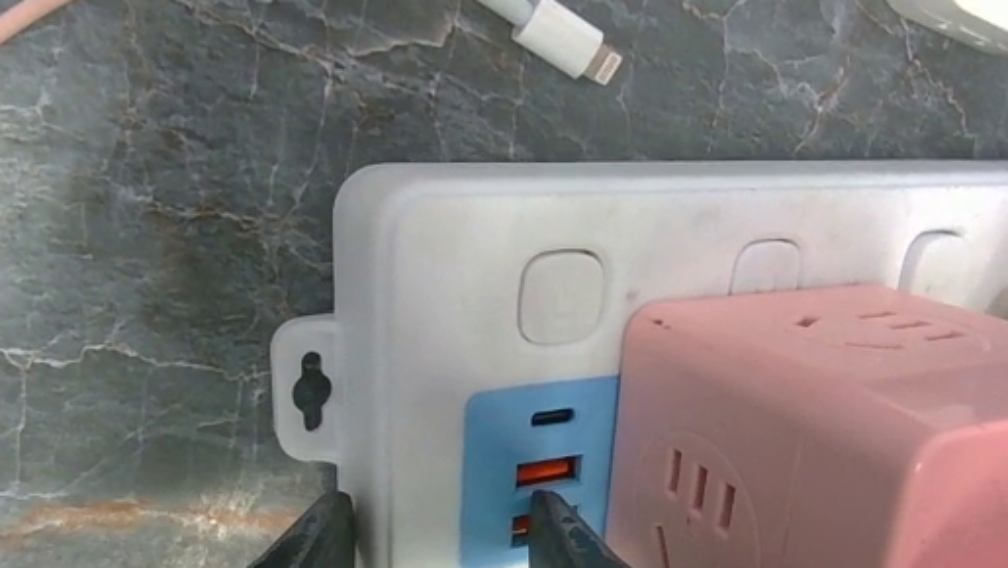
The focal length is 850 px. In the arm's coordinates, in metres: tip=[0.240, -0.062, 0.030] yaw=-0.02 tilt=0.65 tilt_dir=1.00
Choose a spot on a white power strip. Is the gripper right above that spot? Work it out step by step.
White power strip: at (494, 253)
Going straight down, the gripper lands at: (437, 514)
Offset right in the picture ≈ 0.007 m
Offset up in the picture ≈ 0.046 m
Picture right, in the arm's axes = (cos(yaw), sin(yaw)) = (cos(-0.02), sin(-0.02)) = (1.000, -0.020)
Picture up, in the arm's axes = (-sin(yaw), cos(yaw)) = (0.020, 1.000)
Move = offset right · picture right + offset up · picture up = 0.007 · (1.000, -0.020) + 0.046 · (0.020, 1.000) = (0.008, 0.046) m
New position = tip + move = (0.240, -0.062) + (0.008, 0.046) = (0.248, -0.016) m
Length of the move = √(0.008² + 0.046²) = 0.047 m
Lined up (within 0.02 m)? 0.047 ≥ 0.02, so no
